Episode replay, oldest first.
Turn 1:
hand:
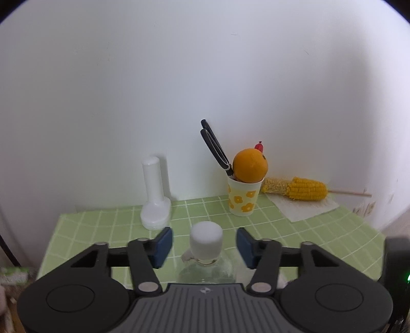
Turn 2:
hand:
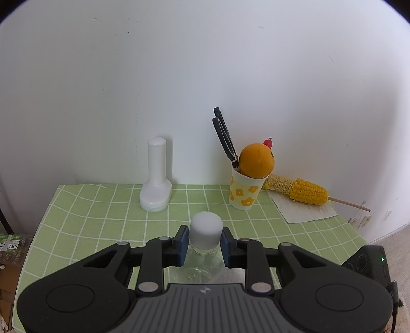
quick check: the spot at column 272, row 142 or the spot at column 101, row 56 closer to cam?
The spot at column 101, row 56, by the look of it.
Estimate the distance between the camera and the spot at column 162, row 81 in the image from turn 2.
The camera is 29.2 centimetres from the spot at column 162, row 81 in the image from turn 2.
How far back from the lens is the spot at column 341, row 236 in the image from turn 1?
30.0 centimetres from the camera.
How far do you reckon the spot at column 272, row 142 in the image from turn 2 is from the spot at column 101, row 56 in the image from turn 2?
It's about 38.4 centimetres.
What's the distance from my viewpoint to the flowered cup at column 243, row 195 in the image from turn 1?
Its depth is about 34.5 centimetres.
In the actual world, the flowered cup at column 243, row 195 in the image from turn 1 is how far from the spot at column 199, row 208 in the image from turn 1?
approx 10.3 centimetres
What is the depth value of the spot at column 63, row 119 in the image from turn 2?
It's roughly 29.2 centimetres from the lens.
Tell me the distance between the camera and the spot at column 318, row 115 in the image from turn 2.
36.1 centimetres, roughly.
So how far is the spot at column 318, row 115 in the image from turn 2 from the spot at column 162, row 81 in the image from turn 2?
I get 34.3 centimetres.
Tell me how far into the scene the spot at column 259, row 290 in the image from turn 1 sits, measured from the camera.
Approximately 5.8 centimetres.
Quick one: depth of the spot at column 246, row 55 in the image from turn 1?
Depth: 30.1 centimetres.
